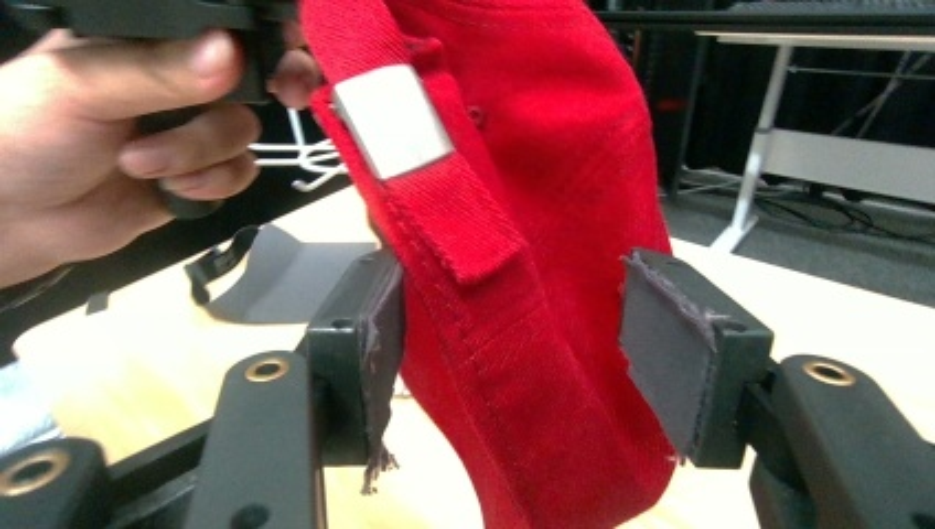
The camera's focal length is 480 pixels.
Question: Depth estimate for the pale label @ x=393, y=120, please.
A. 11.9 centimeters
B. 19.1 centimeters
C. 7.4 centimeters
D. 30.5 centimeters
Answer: A

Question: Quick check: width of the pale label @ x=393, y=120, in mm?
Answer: 21 millimeters

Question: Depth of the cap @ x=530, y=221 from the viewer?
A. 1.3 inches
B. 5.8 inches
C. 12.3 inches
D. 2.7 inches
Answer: B

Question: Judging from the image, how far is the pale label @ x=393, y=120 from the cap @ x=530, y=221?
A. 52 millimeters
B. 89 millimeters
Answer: A

